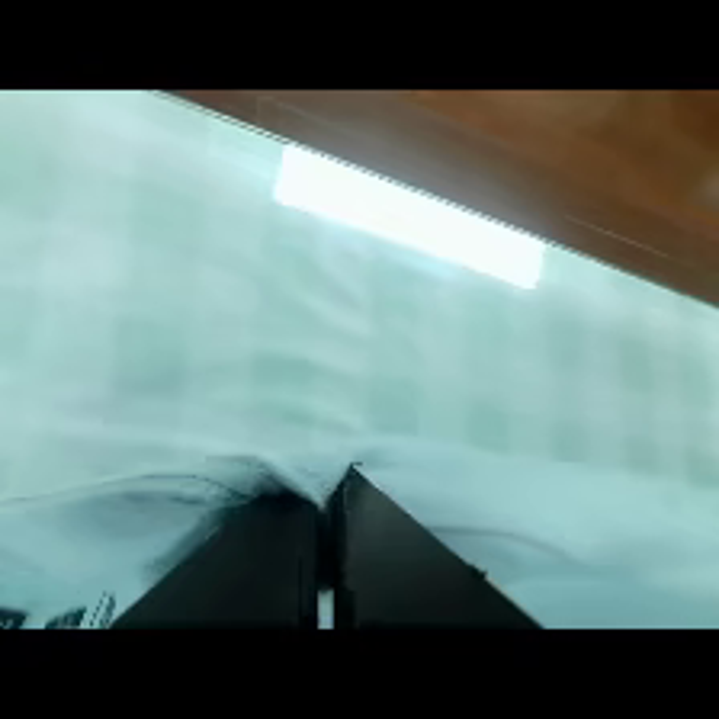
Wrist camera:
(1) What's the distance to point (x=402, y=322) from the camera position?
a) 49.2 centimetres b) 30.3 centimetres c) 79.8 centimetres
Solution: a
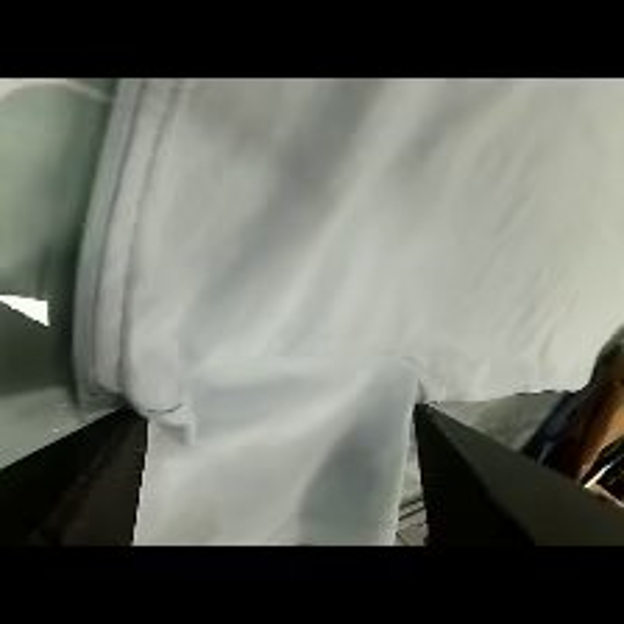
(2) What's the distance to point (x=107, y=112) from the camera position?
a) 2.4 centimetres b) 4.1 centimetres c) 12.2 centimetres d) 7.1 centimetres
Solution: c
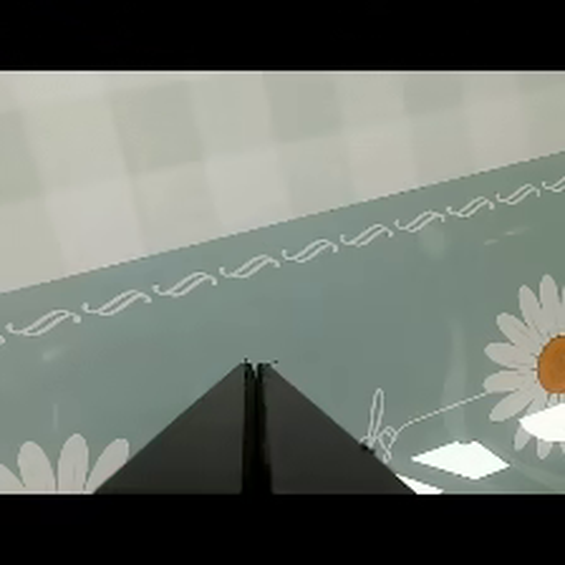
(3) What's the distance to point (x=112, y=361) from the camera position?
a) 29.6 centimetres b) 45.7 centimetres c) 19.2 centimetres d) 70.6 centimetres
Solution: a
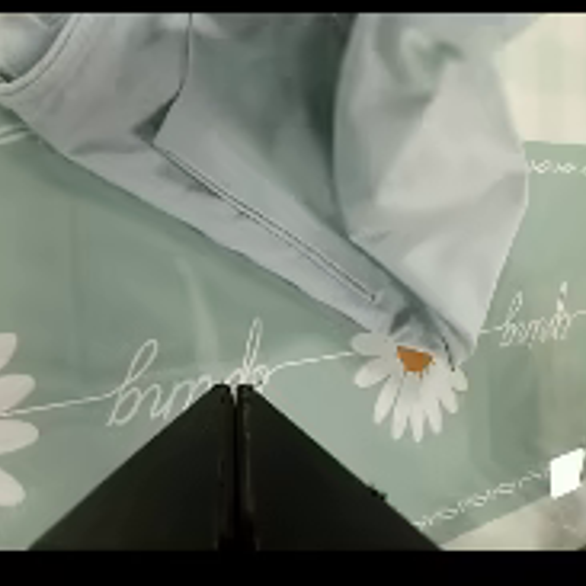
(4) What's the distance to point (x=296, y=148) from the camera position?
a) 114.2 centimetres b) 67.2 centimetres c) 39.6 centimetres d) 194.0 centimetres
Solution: c
